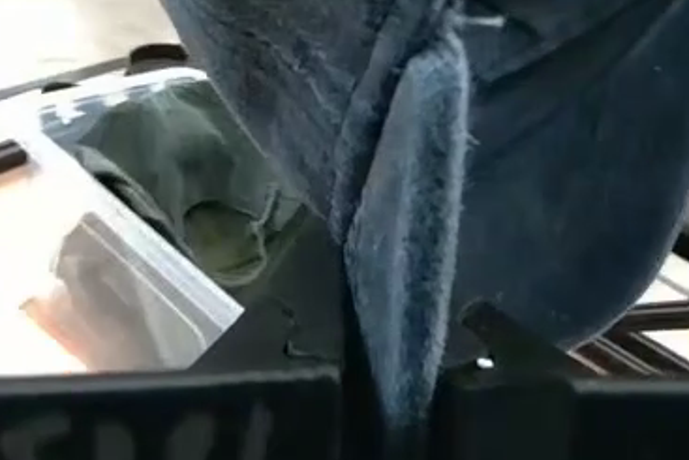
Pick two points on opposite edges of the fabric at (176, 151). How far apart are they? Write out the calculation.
Real span ≈ 14.8 cm
Opposite edges: (121, 103), (275, 238)
Apparent span = √((275 - 121)² + (238 - 103)²) = 205 px
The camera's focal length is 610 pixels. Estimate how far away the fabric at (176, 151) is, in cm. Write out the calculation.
Distance from the camera = focal length · real span / apparent span = 610 · 14.8 / 205 = 44.0 cm
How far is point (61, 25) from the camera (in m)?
2.89
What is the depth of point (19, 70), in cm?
245.3
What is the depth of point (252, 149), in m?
0.46
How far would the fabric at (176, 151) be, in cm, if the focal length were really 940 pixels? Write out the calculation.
Distance from the camera = focal length · real span / apparent span = 940 · 14.8 / 205 = 67.9 cm
